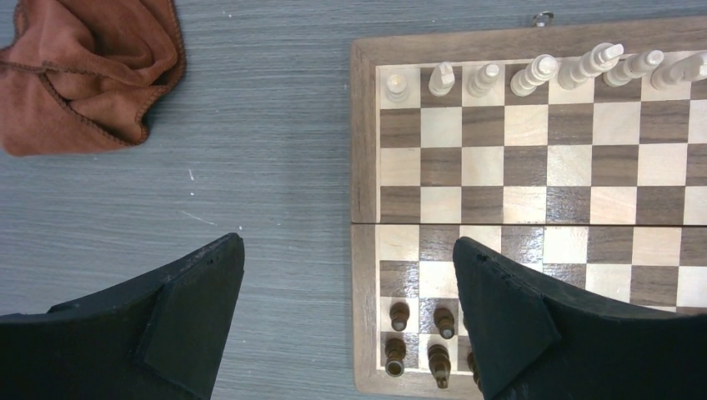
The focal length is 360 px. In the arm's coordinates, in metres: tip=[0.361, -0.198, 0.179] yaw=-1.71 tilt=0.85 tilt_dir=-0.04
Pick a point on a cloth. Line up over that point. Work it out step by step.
Cloth: at (94, 60)
Going straight down, the gripper lands at: (370, 220)
Gap right in the image ≈ -0.201 m
Gap up in the image ≈ 0.121 m
Image right, in the arm's axes = (cos(yaw), sin(yaw)) = (cos(-1.71), sin(-1.71)) = (-0.139, -0.990)
Image up, in the arm's axes = (-sin(yaw), cos(yaw)) = (0.990, -0.139)
Move = gap right * image right + gap up * image up = -0.201 * (-0.139, -0.990) + 0.121 * (0.990, -0.139) = (0.148, 0.182) m
Target = tip + move = (0.361, -0.198) + (0.148, 0.182) = (0.509, -0.016) m
Length of the move = sqrt(0.148^2 + 0.182^2) = 0.235 m
Lined up before moving (within 0.02 m)? 0.235 >= 0.02, so no
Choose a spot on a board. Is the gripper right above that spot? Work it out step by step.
Board: at (558, 174)
Going straight down, the gripper lands at: (370, 220)
Gap right in the image ≈ 0.138 m
Gap up in the image ≈ 0.036 m
Image right, in the arm's axes = (cos(yaw), sin(yaw)) = (cos(-1.71), sin(-1.71)) = (-0.139, -0.990)
Image up, in the arm's axes = (-sin(yaw), cos(yaw)) = (0.990, -0.139)
Move = gap right * image right + gap up * image up = 0.138 * (-0.139, -0.990) + 0.036 * (0.990, -0.139) = (0.016, -0.142) m
Target = tip + move = (0.361, -0.198) + (0.016, -0.142) = (0.377, -0.340) m
Length of the move = sqrt(0.016^2 + (-0.142)^2) = 0.143 m
Lined up (within 0.02 m)? 0.143 >= 0.02, so no
